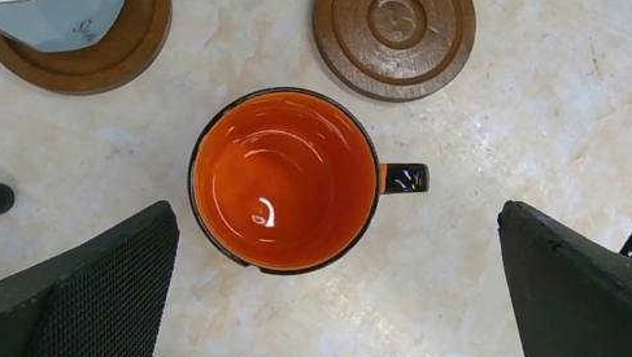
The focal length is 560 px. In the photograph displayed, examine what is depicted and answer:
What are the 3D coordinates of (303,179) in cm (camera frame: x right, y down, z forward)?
(-0.7, 0.0, 33.1)

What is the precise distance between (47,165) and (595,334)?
12.54 inches

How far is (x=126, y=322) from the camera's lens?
0.378ft

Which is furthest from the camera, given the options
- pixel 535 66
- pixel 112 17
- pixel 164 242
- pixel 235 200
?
pixel 535 66

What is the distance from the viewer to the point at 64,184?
1.105ft

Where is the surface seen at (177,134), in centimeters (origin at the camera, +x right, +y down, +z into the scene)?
(-8.5, -2.7, 34.7)

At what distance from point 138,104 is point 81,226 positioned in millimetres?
80

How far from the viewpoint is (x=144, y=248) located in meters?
0.13

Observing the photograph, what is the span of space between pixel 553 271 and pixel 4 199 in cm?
30.5

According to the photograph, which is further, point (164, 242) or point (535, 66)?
point (535, 66)

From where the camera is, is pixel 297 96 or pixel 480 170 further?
pixel 480 170

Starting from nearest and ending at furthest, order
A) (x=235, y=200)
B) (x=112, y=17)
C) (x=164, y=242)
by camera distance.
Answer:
(x=164, y=242), (x=112, y=17), (x=235, y=200)

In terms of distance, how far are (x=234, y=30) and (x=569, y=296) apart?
29.3 cm

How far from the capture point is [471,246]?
14.61 inches

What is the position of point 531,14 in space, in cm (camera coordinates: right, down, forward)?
(15.3, -11.6, 38.5)

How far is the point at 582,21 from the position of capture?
39.1 centimetres

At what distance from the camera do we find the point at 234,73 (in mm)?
354

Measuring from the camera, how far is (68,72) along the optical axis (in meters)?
0.33

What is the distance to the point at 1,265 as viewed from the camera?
330 millimetres

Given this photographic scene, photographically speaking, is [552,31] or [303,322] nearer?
[303,322]

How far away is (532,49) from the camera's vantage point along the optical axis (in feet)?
1.26

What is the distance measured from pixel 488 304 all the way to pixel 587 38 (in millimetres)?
202

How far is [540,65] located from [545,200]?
9.5 cm
